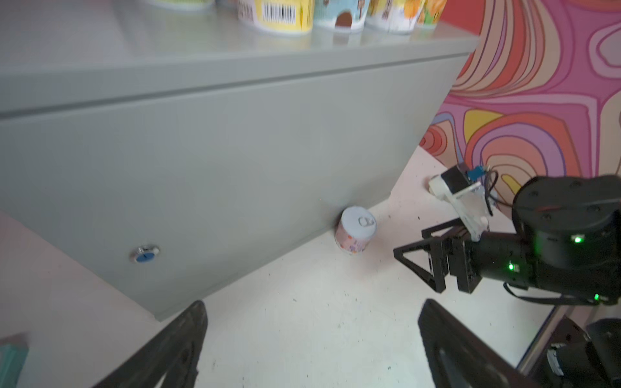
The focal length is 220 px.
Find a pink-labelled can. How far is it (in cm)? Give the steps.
Position in the image: (356, 229)
Edge pixels: (344, 250), (366, 209)
Size in pixels = √((366 - 344)² + (250 - 209)²) = 47 px
True size ≈ 9.2 cm
Depth = focal length × true size / size in pixels = 220 × 9.2 / 47 = 43.1 cm
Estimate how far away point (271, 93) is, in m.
0.190
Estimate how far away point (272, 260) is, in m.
0.426
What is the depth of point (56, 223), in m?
0.164
